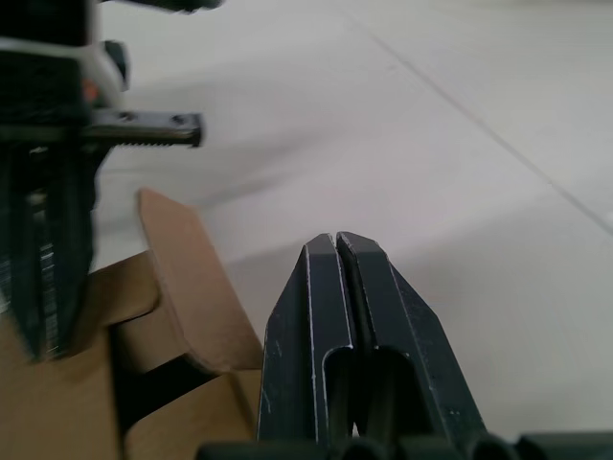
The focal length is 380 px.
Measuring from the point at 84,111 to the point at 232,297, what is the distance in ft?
0.268

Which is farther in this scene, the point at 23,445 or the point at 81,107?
the point at 81,107

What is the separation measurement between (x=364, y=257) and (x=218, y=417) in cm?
5.2

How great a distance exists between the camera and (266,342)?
2.51 inches

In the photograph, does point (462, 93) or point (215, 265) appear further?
point (462, 93)

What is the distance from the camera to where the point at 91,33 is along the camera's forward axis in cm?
14.5

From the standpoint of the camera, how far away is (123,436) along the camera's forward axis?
0.091 meters

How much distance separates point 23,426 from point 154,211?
0.074 meters

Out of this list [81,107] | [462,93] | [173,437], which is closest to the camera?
[173,437]

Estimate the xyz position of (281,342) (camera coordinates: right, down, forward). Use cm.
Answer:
(-0.4, 1.9, 6.3)

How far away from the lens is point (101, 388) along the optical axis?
100 millimetres

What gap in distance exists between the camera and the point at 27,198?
12.0 centimetres

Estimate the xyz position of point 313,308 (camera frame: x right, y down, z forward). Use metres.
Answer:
(0.001, 0.014, 0.066)

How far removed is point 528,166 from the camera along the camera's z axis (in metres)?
0.229

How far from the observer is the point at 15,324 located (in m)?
0.103

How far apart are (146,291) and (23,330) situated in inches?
1.28

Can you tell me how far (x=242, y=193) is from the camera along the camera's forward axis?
0.229 m

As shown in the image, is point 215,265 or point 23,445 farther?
point 215,265

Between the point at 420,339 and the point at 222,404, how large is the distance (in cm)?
5.4

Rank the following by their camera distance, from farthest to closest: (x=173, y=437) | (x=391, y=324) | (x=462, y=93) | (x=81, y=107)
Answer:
(x=462, y=93)
(x=81, y=107)
(x=173, y=437)
(x=391, y=324)

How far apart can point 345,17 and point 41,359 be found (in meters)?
0.396

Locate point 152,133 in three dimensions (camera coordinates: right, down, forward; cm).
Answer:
(-6.0, -3.7, 14.5)

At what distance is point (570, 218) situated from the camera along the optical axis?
0.202m
